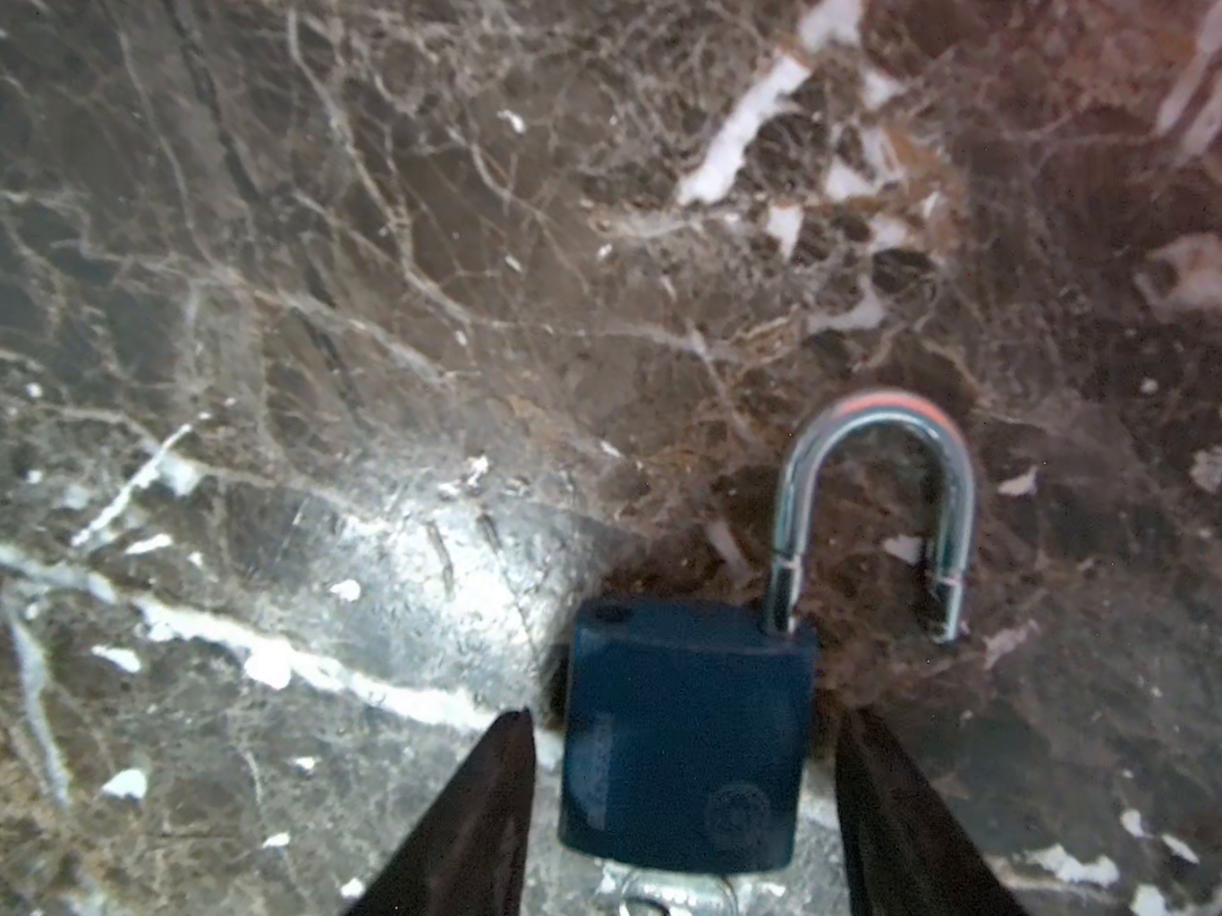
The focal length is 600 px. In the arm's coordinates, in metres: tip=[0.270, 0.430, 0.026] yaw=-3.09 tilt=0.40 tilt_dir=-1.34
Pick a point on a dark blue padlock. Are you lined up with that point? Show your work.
Dark blue padlock: pixel (684, 735)
Going straight down, the gripper lands at: (673, 743)
Error right in the picture ≈ 0.001 m
Error up in the picture ≈ 0.005 m
Picture right, in the arm's axes = (cos(yaw), sin(yaw)) = (cos(-3.09), sin(-3.09)) = (-0.999, -0.052)
Picture up, in the arm's axes = (-sin(yaw), cos(yaw)) = (0.052, -0.999)
Move = error right · picture right + error up · picture up = 0.001 · (-0.999, -0.052) + 0.005 · (0.052, -0.999) = (-0.001, -0.005) m
Goal = tip + move = (0.270, 0.430) + (-0.001, -0.005) = (0.269, 0.425) m
Distance to move = √((-0.001)² + (-0.005)²) = 0.005 m
Lined up (within 0.02 m)? 0.005 < 0.02, so yes
